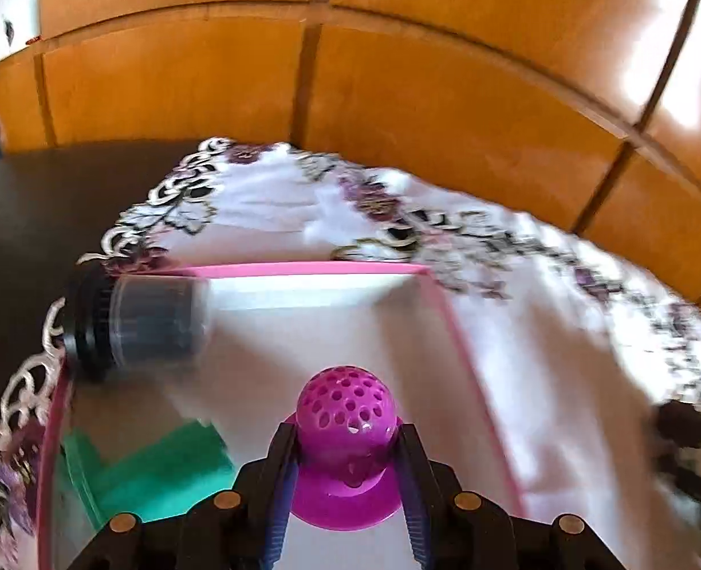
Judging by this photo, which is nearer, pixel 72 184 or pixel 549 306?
pixel 549 306

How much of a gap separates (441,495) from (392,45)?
370mm

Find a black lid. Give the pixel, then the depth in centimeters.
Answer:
[88,324], 11.5 centimeters

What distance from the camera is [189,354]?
0.460 ft

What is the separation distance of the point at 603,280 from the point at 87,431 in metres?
0.449

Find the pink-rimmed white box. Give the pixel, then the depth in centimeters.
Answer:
(448, 330), 17.1 centimeters

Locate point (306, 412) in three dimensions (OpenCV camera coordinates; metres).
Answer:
(-0.014, 0.039, 0.103)

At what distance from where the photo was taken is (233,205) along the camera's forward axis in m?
0.257

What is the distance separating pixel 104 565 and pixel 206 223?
0.227m

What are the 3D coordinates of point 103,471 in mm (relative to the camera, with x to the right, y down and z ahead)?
(-86, 60, 86)

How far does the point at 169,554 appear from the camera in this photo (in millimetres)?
52

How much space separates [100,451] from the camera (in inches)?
4.59

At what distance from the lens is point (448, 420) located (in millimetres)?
160

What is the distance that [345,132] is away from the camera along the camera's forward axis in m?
0.369

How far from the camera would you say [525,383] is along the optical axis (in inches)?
7.52

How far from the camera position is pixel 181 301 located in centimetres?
13.7

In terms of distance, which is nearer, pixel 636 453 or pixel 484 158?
pixel 636 453

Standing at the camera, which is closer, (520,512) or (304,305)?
(520,512)

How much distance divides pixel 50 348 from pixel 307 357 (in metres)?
0.157
